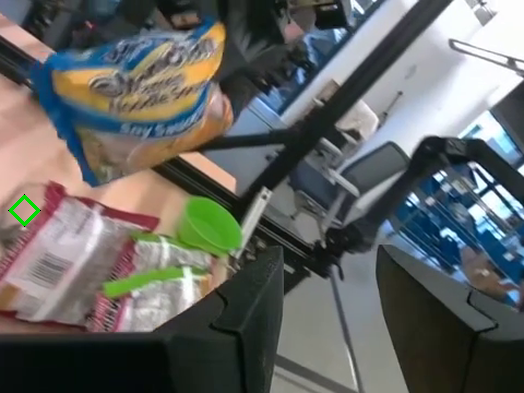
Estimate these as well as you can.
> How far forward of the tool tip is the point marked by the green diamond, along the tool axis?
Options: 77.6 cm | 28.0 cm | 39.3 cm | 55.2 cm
28.0 cm
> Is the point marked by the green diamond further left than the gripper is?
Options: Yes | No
Yes
